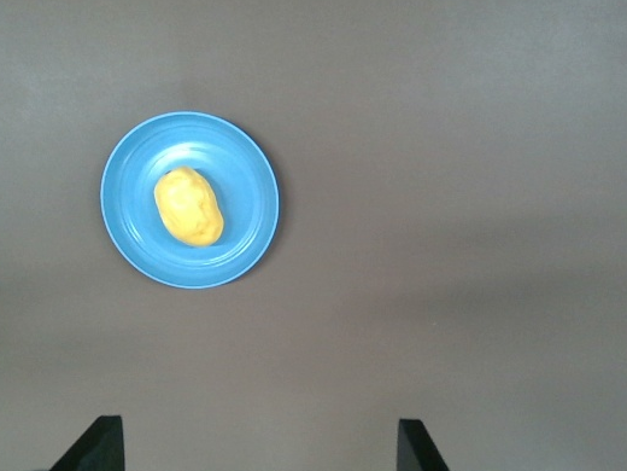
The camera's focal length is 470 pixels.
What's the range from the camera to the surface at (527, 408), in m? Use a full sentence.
The distance between the lens and the surface at (527, 408) is 0.628 m.
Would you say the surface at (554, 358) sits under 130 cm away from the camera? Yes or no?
Yes.
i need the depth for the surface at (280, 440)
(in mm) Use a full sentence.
Relative to the camera, the surface at (280, 440) sits at a depth of 617 mm.
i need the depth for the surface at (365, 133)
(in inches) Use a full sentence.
The surface at (365, 133) appears at a camera distance of 21.3 in.
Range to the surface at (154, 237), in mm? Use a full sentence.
The estimated depth of the surface at (154, 237) from the camera is 539 mm.
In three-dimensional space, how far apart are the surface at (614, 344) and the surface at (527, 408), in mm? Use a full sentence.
distance from the surface at (614, 344) to the surface at (527, 408) is roughly 139 mm
